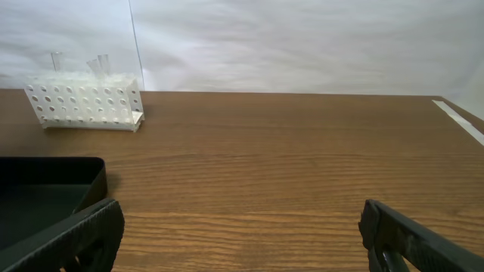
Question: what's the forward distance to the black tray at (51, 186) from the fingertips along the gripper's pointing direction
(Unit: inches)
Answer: 7.4

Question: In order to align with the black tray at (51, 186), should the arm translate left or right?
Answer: left

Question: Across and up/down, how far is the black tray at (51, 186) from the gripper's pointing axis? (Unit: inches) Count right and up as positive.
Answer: (-10.4, -5.7)

